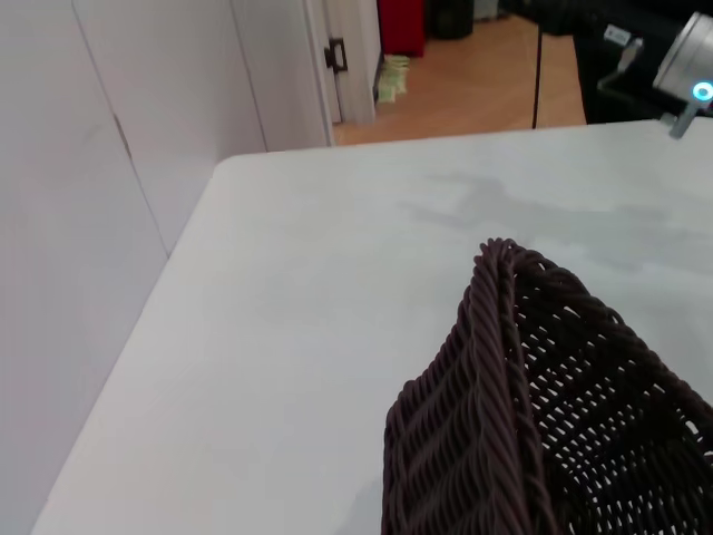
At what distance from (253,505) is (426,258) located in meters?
0.269

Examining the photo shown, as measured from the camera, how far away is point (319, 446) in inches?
18.29

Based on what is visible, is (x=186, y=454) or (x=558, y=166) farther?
(x=558, y=166)

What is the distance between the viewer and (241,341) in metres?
0.560

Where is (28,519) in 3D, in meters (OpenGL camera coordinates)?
(-0.207, -0.161, -0.442)

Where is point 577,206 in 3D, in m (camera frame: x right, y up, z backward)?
(0.212, 0.059, -0.634)

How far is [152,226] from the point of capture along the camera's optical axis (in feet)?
2.064

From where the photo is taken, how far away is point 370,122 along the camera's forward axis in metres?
2.365

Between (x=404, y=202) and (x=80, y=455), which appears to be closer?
(x=80, y=455)

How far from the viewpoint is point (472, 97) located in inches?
94.05

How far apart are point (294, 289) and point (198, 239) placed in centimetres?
14.3

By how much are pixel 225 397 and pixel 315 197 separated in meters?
0.273

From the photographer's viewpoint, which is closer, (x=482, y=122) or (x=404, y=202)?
(x=404, y=202)

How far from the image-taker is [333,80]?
90.09 inches

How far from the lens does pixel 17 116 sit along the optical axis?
0.448m

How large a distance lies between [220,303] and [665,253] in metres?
0.381

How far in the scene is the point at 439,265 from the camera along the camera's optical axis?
59.6cm

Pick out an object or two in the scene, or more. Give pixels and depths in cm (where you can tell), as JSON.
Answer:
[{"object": "basket", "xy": [490, 390]}, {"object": "wooden floor", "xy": [479, 78], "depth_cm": 249.5}, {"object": "white wall", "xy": [124, 167], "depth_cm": 58.3}]
